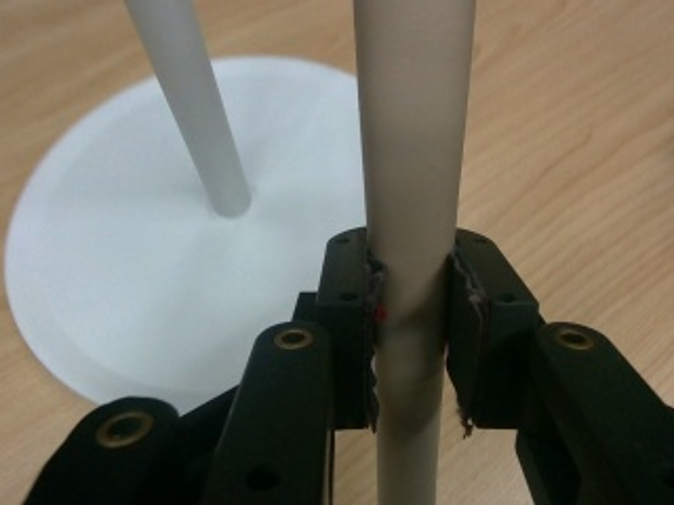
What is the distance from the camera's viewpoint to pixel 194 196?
9.18 inches

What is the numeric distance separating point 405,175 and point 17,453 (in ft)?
0.66

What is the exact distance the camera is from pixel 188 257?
0.711 feet

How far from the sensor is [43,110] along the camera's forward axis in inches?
11.05

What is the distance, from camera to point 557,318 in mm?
203

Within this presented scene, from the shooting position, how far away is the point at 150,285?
0.693 feet

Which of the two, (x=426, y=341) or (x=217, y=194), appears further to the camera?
(x=217, y=194)

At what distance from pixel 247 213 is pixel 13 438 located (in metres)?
0.13

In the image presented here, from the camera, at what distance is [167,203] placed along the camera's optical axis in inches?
9.14

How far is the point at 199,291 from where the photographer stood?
209 millimetres

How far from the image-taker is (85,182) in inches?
9.44

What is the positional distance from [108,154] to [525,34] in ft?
0.88

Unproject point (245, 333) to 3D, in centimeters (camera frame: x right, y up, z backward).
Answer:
(-3.9, -3.5, -19.8)

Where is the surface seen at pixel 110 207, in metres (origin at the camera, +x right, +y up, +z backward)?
(-0.111, 0.022, -0.232)

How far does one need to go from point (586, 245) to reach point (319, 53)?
0.20 m

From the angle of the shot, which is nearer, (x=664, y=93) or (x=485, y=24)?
(x=664, y=93)

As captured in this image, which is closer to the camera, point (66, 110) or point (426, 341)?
point (426, 341)

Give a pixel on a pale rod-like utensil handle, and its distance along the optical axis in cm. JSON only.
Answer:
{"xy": [413, 158], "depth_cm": 7.7}
